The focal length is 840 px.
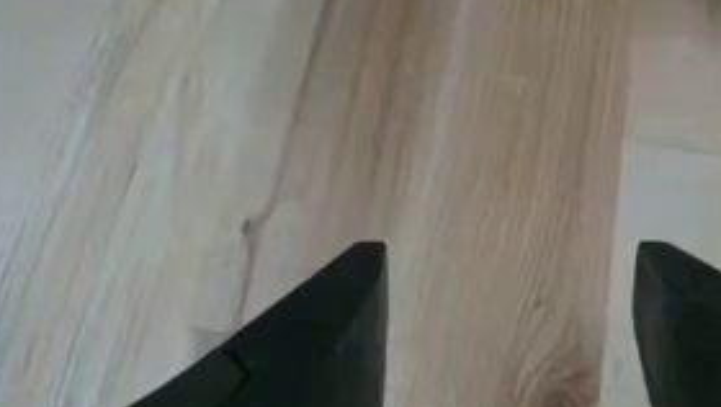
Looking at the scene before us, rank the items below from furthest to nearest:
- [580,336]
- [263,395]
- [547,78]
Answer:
[547,78]
[580,336]
[263,395]

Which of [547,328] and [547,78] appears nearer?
[547,328]

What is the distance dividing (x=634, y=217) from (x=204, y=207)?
0.095 m

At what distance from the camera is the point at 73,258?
18.9cm

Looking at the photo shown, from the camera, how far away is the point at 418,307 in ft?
0.582

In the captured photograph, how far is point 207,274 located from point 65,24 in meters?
0.078

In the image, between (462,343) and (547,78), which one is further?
(547,78)

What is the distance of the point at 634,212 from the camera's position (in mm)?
180

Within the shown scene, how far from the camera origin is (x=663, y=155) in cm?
18.4

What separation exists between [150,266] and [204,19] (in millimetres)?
64

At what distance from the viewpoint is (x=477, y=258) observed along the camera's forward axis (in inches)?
7.08

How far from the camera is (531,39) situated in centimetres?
19.9

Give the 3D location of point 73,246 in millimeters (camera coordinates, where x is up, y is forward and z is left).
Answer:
(-9, 190, 62)

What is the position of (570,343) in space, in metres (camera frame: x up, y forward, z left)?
(-0.029, 0.171, -0.043)

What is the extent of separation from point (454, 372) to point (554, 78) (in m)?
0.073

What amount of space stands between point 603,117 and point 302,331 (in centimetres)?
13.0

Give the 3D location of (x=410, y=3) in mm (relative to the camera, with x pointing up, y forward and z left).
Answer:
(50, 206, -13)

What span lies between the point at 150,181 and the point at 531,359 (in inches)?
3.66

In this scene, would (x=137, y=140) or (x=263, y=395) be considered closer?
(x=263, y=395)

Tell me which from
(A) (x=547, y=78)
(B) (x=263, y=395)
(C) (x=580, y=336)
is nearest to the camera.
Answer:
(B) (x=263, y=395)

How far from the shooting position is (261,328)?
8.1 cm

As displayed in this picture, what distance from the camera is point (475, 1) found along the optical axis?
0.205 m

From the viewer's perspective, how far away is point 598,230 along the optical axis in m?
0.179
